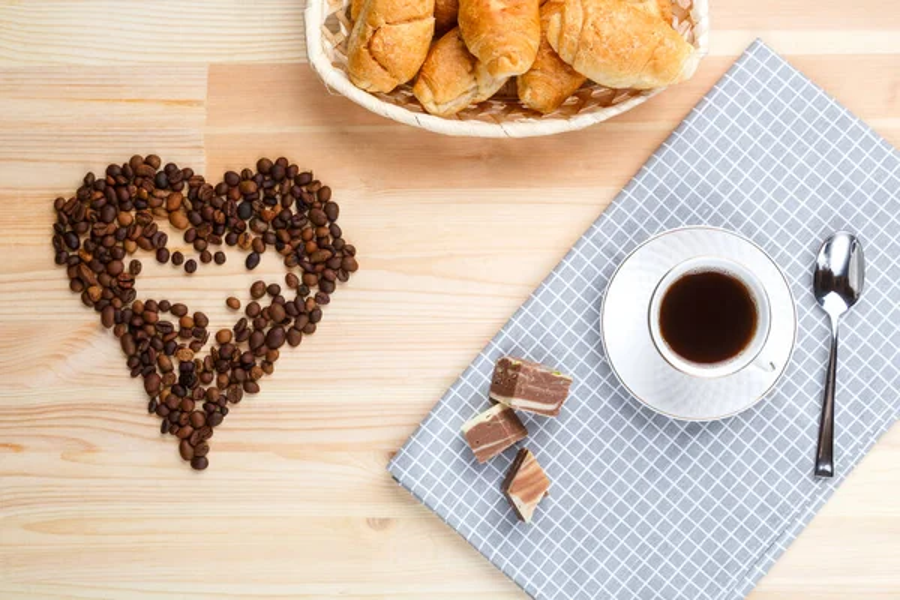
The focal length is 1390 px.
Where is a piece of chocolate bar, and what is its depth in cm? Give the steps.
Position in the image: (530, 386)
Edges: (494, 375), (567, 396)
Span in the image = sqrt((567 - 494)^2 + (396 - 375)^2) = 76 px
Real span: about 4.3 cm
Distance = focal length * real span / span in the image = 1390 * 4.3 / 76 = 78.6 cm
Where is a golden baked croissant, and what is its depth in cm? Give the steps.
Position in the image: (453, 78)
Edges: (416, 96), (483, 65)
Span in the image = sqrt((483 - 416)^2 + (96 - 65)^2) = 74 px
Real span: about 4.2 cm
Distance = focal length * real span / span in the image = 1390 * 4.2 / 74 = 78.9 cm
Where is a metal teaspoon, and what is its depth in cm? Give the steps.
Position in the image: (834, 303)
Edges: (822, 474), (843, 231)
Span in the image = sqrt((843 - 822)^2 + (474 - 231)^2) = 244 px
Real span: about 14.2 cm
Distance = focal length * real span / span in the image = 1390 * 14.2 / 244 = 80.9 cm
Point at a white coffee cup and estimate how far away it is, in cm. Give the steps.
Position in the image: (758, 335)
Edges: (672, 267), (762, 369)
Span in the image = sqrt((762 - 672)^2 + (369 - 267)^2) = 136 px
Real span: about 7.5 cm
Distance = focal length * real span / span in the image = 1390 * 7.5 / 136 = 76.7 cm
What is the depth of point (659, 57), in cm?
75.8
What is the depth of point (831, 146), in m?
0.822
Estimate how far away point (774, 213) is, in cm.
82.2
